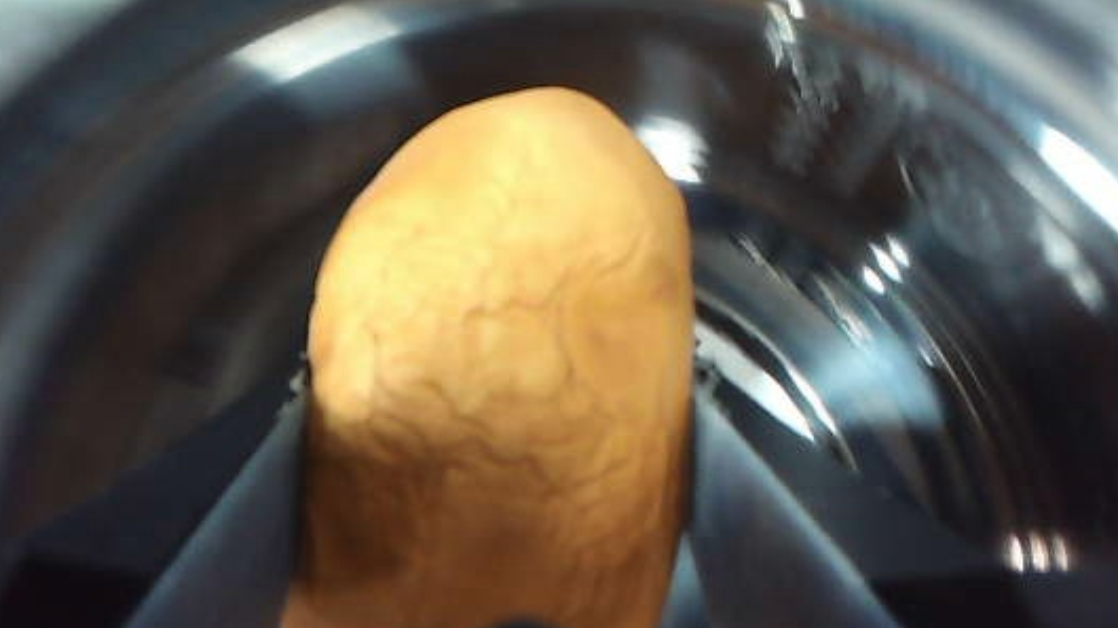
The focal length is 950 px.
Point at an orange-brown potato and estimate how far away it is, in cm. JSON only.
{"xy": [499, 462], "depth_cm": 9.7}
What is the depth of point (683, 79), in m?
0.183
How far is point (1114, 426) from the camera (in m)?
0.148
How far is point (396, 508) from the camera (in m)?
0.100
